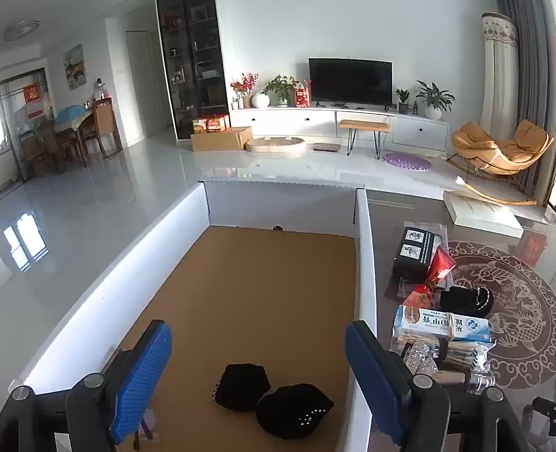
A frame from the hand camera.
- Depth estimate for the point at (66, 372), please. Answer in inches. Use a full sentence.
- Relative to the camera, the point at (66, 372) sits at a depth of 8.4 in.
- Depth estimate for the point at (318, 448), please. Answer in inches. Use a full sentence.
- Relative to the camera, the point at (318, 448) sits at a depth of 8.2 in.
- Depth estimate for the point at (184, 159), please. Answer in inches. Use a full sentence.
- Relative to the camera, the point at (184, 159) sits at a depth of 113.8 in.
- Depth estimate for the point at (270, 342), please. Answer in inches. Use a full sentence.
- Relative to the camera, the point at (270, 342) sits at a depth of 12.9 in.
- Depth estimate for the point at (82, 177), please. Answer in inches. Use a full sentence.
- Relative to the camera, the point at (82, 177) sits at a depth of 117.9 in.
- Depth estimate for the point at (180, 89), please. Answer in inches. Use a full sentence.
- Relative to the camera, the point at (180, 89) sits at a depth of 121.2 in.
